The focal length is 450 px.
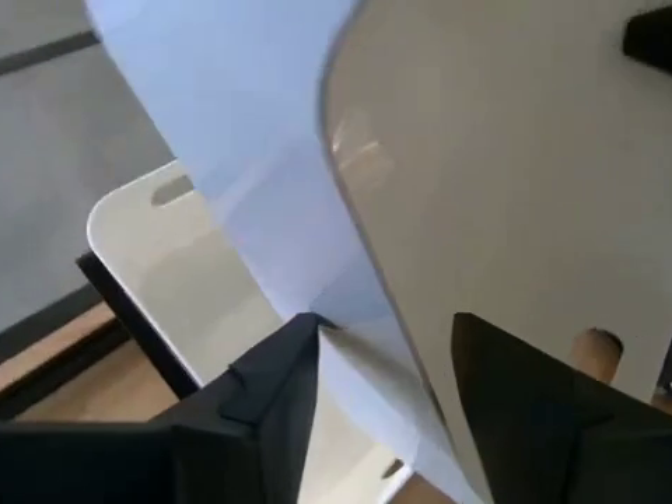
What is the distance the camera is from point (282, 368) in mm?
75

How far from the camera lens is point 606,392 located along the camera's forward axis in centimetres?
6.6

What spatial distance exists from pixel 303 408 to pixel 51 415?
382 mm

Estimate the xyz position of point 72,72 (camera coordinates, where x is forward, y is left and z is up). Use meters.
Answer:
(1.662, 0.949, 0.648)

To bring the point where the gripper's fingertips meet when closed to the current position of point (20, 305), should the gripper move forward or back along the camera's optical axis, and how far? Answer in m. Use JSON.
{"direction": "forward", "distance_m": 1.145}

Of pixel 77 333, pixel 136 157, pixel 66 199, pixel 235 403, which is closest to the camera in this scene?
pixel 235 403

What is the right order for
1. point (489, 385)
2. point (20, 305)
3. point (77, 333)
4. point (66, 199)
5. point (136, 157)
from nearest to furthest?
point (489, 385) < point (77, 333) < point (20, 305) < point (66, 199) < point (136, 157)

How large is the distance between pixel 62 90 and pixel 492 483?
1.921 m

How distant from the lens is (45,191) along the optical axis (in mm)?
1421

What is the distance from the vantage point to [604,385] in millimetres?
68

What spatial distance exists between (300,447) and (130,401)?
1.190 ft

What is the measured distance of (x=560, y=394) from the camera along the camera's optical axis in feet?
0.214

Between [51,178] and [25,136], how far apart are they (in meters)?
0.190

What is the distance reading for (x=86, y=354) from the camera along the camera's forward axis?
0.389 m

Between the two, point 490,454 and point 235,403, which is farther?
point 490,454

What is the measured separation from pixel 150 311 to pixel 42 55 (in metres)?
1.889

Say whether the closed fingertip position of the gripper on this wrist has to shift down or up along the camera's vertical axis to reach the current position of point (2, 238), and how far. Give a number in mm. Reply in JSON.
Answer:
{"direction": "up", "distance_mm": 58}

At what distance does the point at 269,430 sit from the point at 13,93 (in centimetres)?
193.6

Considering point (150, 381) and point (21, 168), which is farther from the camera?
point (21, 168)

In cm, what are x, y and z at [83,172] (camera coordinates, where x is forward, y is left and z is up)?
(147.6, 80.8, 25.3)

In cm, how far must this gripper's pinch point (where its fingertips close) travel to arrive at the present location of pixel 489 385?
2.9

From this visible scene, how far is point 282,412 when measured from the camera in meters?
0.068

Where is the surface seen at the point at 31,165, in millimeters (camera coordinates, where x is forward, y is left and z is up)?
(1452, 956, 271)

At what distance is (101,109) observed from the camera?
5.280 ft

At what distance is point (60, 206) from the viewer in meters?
1.407

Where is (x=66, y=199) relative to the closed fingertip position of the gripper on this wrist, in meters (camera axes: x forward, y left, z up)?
(1.315, 0.845, 0.182)
